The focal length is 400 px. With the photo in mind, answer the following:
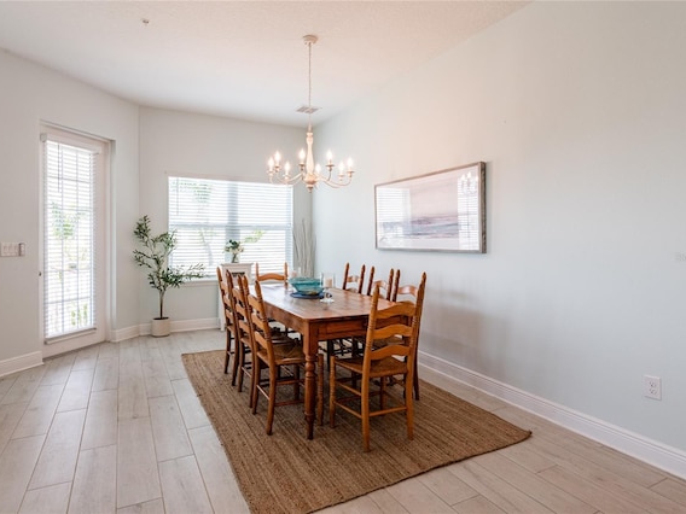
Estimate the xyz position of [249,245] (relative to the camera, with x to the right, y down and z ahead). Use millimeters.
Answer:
(-1391, -169, 5940)

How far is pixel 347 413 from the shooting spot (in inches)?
114

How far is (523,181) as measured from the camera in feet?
9.94

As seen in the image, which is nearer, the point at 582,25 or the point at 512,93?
the point at 582,25

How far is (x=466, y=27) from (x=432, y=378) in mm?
2986

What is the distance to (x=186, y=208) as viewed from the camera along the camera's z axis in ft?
18.1

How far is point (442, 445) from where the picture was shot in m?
2.45

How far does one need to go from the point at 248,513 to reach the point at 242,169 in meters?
4.79

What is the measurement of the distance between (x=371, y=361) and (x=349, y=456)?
552mm

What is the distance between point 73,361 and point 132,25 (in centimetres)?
324

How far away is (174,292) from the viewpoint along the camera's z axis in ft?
17.8

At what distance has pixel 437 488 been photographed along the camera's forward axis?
6.74ft

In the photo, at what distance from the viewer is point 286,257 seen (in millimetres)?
6251

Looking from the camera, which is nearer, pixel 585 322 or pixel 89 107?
pixel 585 322

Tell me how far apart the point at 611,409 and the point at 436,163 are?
236cm

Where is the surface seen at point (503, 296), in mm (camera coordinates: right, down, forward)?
(1255, 309, 3208)

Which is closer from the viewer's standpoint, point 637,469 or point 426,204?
point 637,469

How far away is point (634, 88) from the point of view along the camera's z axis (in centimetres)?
237

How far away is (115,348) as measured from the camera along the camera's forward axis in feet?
15.0

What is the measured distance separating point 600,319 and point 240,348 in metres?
2.60

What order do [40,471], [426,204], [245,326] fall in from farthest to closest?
[426,204] > [245,326] > [40,471]

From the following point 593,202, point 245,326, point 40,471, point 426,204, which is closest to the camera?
point 40,471

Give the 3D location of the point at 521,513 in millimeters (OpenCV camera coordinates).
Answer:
(814, 1176, 1872)
